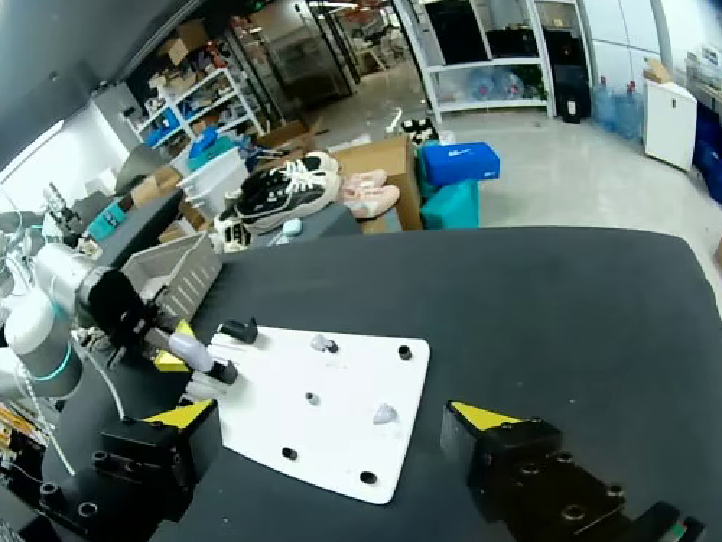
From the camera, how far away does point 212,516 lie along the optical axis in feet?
0.690

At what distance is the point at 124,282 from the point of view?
28.4cm

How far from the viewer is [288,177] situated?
808 millimetres

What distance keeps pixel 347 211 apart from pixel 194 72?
3623 mm

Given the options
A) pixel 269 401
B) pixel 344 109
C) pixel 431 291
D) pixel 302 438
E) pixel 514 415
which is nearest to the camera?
pixel 514 415

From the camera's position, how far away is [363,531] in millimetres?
180

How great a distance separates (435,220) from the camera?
1195mm

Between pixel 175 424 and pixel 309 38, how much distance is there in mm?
5517

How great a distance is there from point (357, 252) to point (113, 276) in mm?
325

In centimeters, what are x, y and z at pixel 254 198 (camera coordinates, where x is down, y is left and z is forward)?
(-20.8, 29.5, 80.8)

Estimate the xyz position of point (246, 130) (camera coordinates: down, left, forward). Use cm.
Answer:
(-182.3, 141.6, 340.6)

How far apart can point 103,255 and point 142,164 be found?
2.676 m

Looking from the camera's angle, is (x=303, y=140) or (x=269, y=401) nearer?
(x=269, y=401)

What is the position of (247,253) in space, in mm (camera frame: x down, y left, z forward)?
(-35, 213, 546)

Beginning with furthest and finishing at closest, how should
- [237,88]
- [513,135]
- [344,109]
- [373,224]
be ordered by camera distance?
[344,109] → [237,88] → [513,135] → [373,224]

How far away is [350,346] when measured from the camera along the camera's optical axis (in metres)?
0.313

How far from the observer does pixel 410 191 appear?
3.702 ft

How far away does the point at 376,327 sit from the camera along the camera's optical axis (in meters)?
0.329

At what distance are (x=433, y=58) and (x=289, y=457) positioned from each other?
3146mm

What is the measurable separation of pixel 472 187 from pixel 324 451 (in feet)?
4.196

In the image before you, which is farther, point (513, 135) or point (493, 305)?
point (513, 135)

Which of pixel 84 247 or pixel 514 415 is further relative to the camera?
pixel 84 247

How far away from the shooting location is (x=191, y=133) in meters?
3.377
